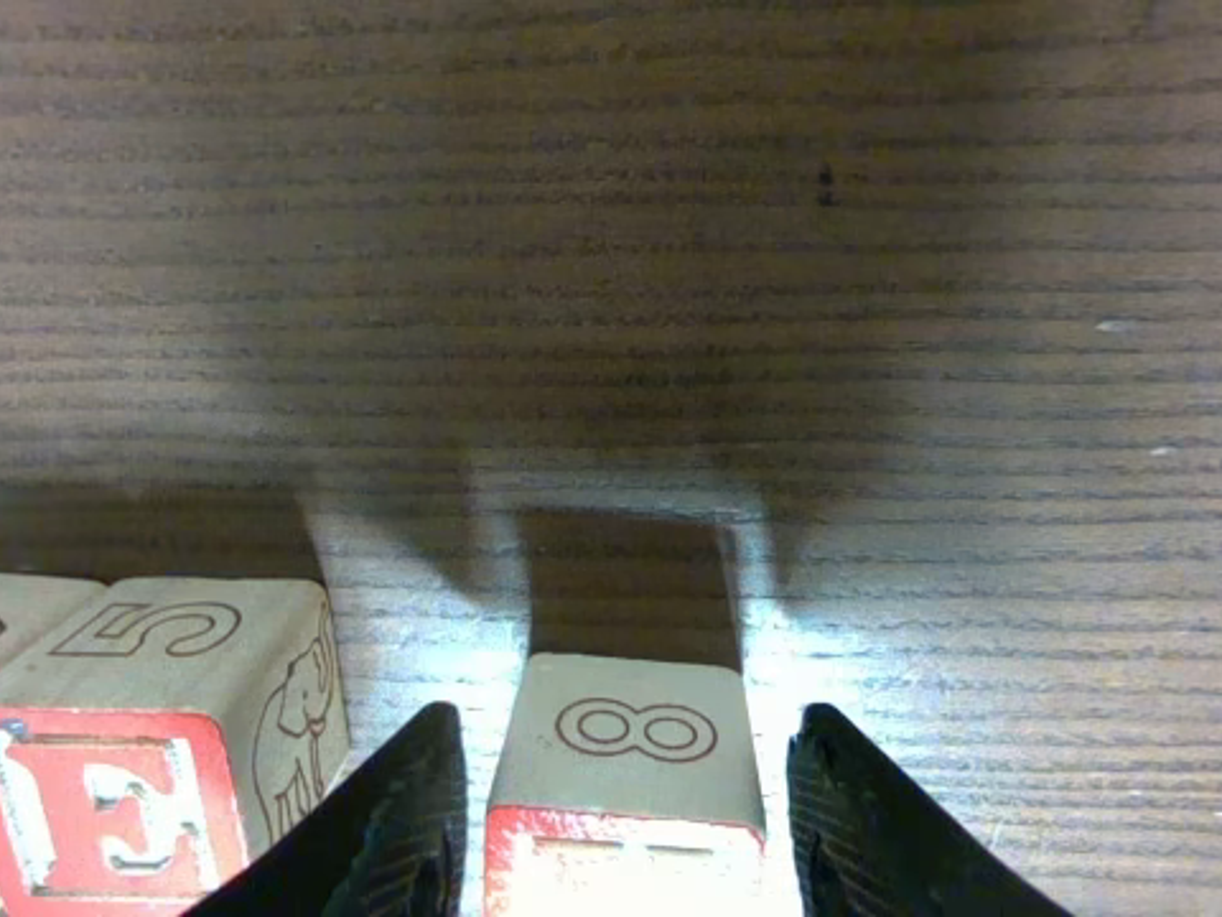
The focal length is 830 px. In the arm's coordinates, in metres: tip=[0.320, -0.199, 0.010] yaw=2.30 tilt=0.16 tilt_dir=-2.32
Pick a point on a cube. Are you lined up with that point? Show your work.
Cube: pixel (627, 816)
Going straight down, the gripper lands at: (610, 751)
Error right in the image ≈ 0.002 m
Error up in the image ≈ -0.002 m
Image right, in the arm's axes = (cos(yaw), sin(yaw)) = (cos(2.30), sin(2.30)) = (-0.666, 0.746)
Image up, in the arm's axes = (-sin(yaw), cos(yaw)) = (-0.746, -0.666)
Move = error right × image right + error up × image up = 0.002 × (-0.666, 0.746) + (-0.002) × (-0.746, -0.666) = (0.000, 0.003) m
Goal = tip + move = (0.320, -0.199) + (0.000, 0.003) = (0.320, -0.196) m
Distance to move = √(0.000² + 0.003²) = 0.003 m
Lined up (within 0.02 m)? 0.003 < 0.02, so yes
